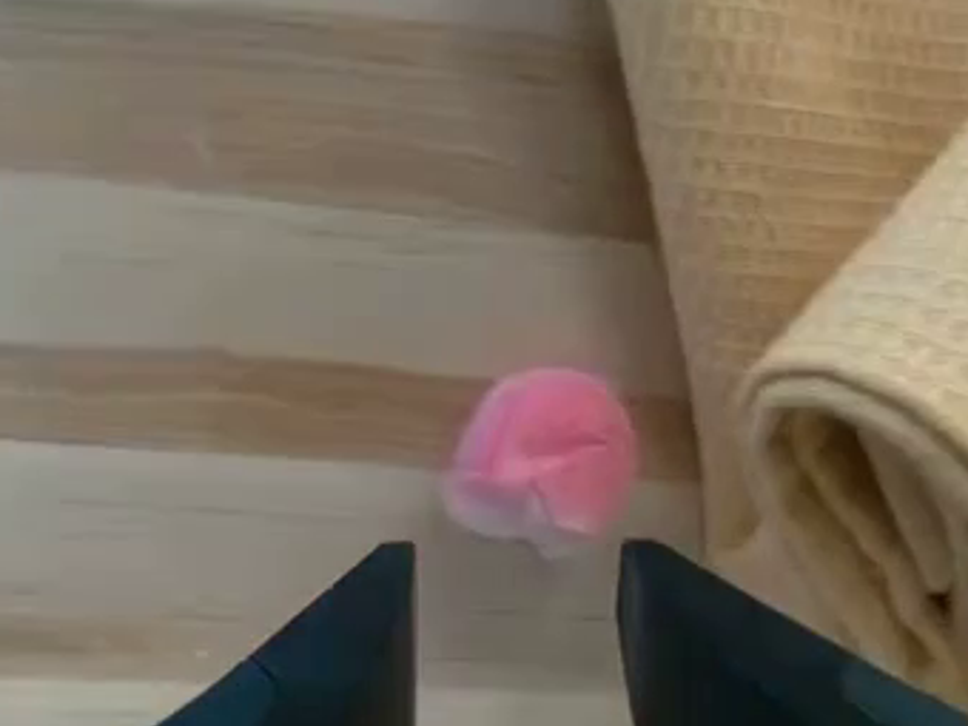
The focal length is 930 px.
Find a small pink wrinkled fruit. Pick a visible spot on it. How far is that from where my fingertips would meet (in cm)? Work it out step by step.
Where the fingertips would meet: at (536, 585), depth ≈ 10.9 cm
Small pink wrinkled fruit: at (548, 451), depth ≈ 14.8 cm
Ahead = object depth - fingertip depth = 14.8 - 10.9 = 3.9 cm
Right of the fingertips ≈ 0.5 cm
Down from the fingertips ≈ -1.5 cm
Straight-line distance = sqrt(ahead^2 + right^2 + down^2) = sqrt(3.9^2 + 0.5^2 + (-1.5)^2) = 4.2 cm
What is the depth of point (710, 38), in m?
0.140
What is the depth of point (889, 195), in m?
0.155
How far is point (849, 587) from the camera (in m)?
0.134
